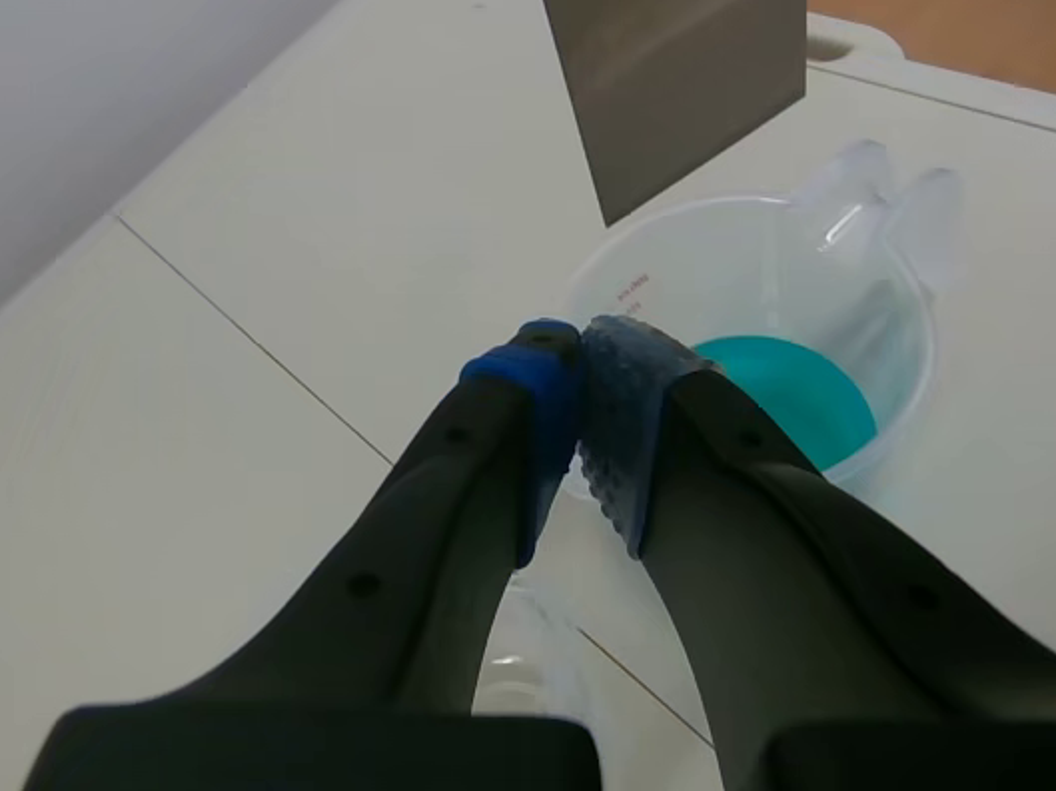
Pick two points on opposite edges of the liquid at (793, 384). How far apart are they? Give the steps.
Real size: about 5.3 cm
Endpoints: (743, 336), (859, 448)
Size in pixels = sqrt((859 - 743)^2 + (448 - 336)^2) = 161 px
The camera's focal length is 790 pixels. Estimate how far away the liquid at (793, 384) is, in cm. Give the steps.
Distance = focal length * real size / size in pixels = 790 * 5.3 / 161 = 26.0 cm
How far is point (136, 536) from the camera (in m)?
0.342
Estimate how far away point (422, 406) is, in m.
0.329
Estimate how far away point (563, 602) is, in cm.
26.3
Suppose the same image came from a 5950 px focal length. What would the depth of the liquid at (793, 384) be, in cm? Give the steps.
Distance = focal length * real size / size in pixels = 5950 * 5.3 / 161 = 195.9 cm
